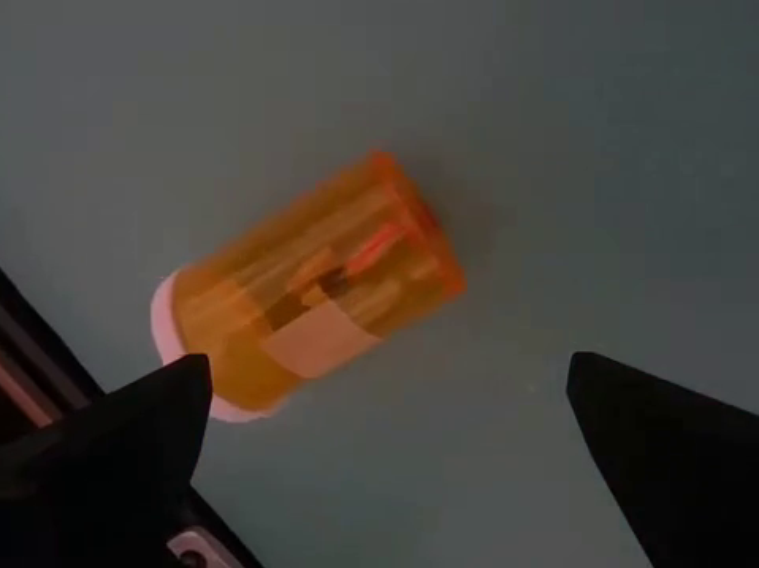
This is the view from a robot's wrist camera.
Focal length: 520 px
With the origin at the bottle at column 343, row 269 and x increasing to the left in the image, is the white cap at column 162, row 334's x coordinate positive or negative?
positive

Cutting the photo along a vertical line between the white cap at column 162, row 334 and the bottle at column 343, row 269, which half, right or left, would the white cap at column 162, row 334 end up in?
left

